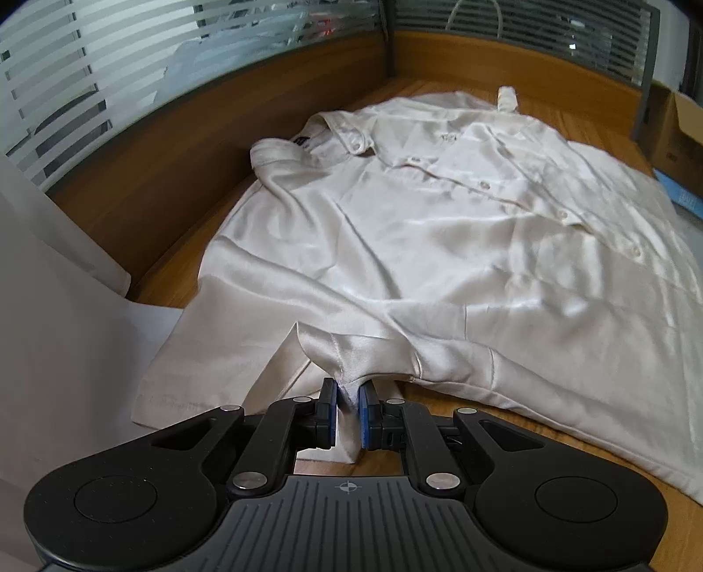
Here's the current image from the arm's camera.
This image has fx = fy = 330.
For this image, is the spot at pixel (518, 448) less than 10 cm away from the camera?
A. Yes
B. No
A
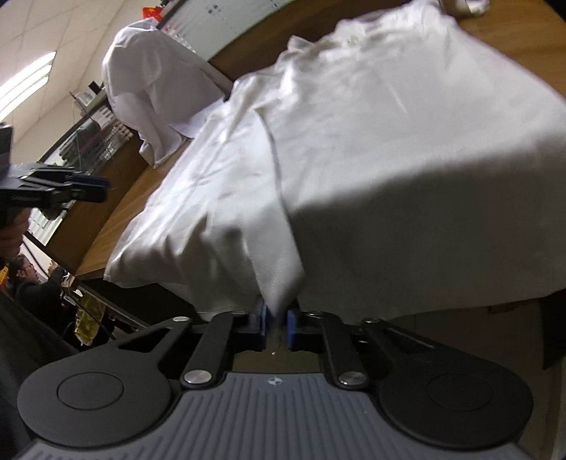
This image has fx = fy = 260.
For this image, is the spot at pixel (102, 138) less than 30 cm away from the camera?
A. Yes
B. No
B
